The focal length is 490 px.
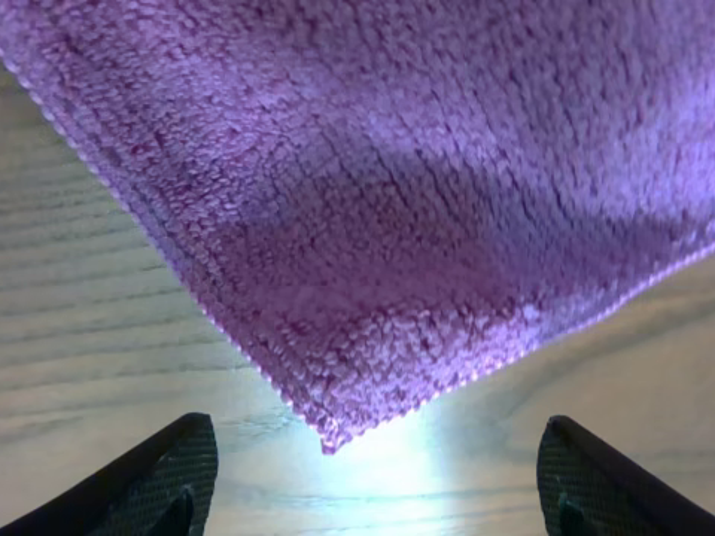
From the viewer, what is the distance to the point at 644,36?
8.7cm

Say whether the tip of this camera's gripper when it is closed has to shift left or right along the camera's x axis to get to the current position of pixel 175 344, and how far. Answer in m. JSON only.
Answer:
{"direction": "left", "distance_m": 0.049}

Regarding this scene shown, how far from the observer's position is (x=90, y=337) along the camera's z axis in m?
0.122

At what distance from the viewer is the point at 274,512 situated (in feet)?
0.559

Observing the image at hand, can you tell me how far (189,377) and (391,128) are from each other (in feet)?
0.281

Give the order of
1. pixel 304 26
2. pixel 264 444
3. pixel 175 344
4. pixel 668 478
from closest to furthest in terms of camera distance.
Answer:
pixel 304 26
pixel 175 344
pixel 264 444
pixel 668 478

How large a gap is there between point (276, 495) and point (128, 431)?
0.054m

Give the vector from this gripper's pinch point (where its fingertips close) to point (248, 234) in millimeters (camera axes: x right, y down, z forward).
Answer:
(-24, -41, 1)

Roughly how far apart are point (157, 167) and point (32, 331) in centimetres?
6.3

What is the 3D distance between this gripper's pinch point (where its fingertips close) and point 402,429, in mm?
56

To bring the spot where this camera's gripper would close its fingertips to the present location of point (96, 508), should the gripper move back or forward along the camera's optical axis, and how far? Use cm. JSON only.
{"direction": "back", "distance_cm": 3.5}

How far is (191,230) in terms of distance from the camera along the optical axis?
94mm

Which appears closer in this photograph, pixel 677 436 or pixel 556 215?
pixel 556 215

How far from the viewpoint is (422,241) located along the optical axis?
3.93 inches

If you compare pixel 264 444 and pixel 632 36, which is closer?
pixel 632 36

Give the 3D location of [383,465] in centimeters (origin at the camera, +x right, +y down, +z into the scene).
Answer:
(0.9, 6.5, 15.8)

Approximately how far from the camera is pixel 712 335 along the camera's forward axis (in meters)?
0.133

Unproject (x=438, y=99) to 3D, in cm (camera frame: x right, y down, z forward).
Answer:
(1.5, -3.2, 9.0)

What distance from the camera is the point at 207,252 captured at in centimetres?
9.5

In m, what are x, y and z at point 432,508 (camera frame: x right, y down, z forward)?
(0.027, 0.088, 0.174)

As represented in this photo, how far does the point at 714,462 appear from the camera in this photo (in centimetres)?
16.8

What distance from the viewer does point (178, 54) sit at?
0.278 feet

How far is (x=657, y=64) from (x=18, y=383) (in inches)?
6.58

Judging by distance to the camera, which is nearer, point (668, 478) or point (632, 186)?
point (632, 186)

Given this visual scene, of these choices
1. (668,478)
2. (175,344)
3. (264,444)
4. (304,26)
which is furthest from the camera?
(668,478)

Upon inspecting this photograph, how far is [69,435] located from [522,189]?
142 mm

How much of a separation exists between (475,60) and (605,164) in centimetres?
3.6
